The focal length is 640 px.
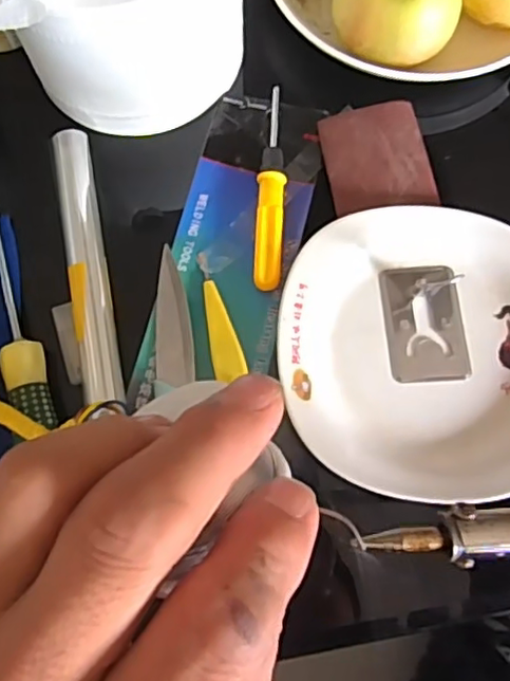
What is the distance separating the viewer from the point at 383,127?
39.2 centimetres

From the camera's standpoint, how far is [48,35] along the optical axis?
0.320 m

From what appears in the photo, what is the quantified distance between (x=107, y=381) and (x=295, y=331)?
109mm

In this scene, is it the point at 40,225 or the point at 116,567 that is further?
the point at 40,225

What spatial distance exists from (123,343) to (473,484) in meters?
0.204

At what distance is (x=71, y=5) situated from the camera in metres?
0.282

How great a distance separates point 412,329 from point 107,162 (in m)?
0.292

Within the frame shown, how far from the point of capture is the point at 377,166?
39.0cm

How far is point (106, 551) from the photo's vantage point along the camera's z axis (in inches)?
5.10

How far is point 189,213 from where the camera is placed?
392mm

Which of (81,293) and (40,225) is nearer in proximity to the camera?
(81,293)

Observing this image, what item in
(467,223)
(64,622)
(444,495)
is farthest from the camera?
(467,223)

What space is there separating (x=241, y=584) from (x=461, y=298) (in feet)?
0.922

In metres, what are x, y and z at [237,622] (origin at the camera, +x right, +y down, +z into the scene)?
(-0.004, 0.055, 0.134)

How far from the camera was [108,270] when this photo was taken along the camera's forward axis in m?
0.375

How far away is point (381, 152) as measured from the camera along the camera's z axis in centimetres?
39.0

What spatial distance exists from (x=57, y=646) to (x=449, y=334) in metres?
0.298

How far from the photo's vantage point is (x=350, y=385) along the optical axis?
368 mm

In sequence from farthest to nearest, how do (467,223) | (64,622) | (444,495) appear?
(467,223), (444,495), (64,622)

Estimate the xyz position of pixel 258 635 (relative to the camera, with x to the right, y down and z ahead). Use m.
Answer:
(0.000, 0.059, 0.138)

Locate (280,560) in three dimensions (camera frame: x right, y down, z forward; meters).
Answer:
(0.005, 0.049, 0.152)

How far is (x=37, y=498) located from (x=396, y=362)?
272mm

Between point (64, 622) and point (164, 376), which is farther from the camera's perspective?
point (164, 376)
